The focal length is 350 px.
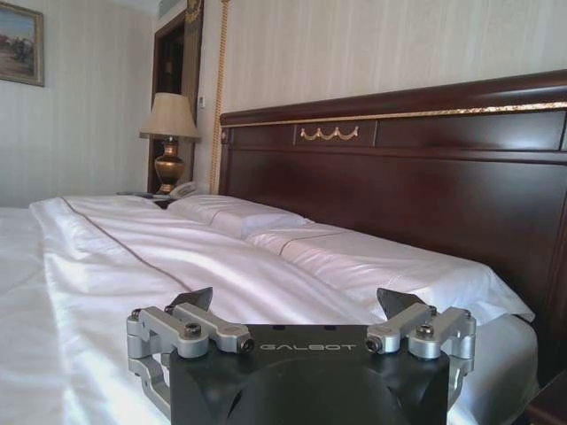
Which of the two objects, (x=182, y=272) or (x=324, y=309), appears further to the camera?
(x=182, y=272)

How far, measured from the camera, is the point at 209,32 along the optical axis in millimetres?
2484

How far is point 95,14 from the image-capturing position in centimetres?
313.8

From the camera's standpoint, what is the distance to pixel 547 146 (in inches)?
34.57

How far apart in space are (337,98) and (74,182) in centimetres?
284.4

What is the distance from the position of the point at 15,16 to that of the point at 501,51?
3527 mm

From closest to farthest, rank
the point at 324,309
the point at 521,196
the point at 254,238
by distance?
the point at 324,309
the point at 521,196
the point at 254,238

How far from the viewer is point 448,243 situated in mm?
1090

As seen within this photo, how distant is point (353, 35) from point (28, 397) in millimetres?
1526

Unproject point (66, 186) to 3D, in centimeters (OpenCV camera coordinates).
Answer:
(-198.8, -27.3, 322.3)

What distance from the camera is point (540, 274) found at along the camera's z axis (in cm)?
89.1

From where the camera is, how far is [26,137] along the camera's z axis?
2.986m

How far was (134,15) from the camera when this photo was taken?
3.327 metres

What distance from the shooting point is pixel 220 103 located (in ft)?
7.760

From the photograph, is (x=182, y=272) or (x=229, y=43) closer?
(x=182, y=272)

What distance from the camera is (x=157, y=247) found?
2.347 feet

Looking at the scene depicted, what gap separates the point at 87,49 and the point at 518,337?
12.343ft

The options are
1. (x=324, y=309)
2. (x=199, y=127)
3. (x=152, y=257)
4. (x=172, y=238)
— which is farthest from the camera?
(x=199, y=127)

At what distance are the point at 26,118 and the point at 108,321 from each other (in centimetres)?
330.5

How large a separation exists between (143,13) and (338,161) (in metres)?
3.050

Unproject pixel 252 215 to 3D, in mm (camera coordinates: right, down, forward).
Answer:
(-114, 1, 1446)

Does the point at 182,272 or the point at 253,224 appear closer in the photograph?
the point at 182,272

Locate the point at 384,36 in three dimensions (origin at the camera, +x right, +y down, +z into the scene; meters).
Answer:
(0.398, -0.682, 1.312)
